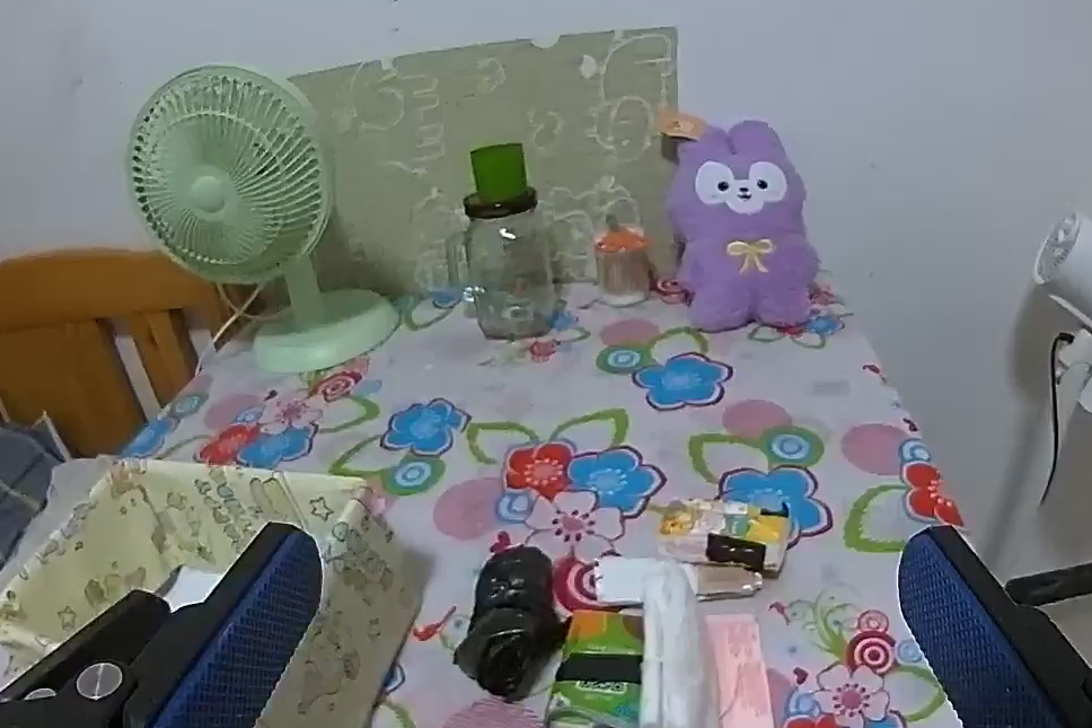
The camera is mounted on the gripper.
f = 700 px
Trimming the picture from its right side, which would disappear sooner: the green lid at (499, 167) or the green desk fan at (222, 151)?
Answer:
The green lid.
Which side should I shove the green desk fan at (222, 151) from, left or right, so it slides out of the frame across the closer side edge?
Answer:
Right.
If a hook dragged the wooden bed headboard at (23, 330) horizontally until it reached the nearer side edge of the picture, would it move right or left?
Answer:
Left.
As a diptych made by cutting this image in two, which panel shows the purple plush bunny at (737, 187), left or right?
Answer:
Right.
